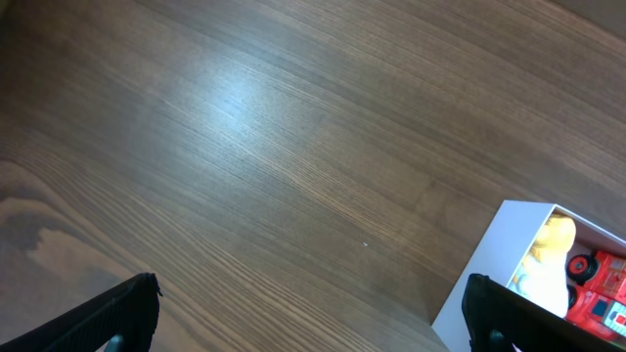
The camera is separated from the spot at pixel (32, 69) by 44.7 centimetres.
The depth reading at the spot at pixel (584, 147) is 41.0 centimetres.
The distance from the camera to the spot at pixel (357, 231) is 41.7 centimetres.
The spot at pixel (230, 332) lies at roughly 41.9 centimetres from the camera.
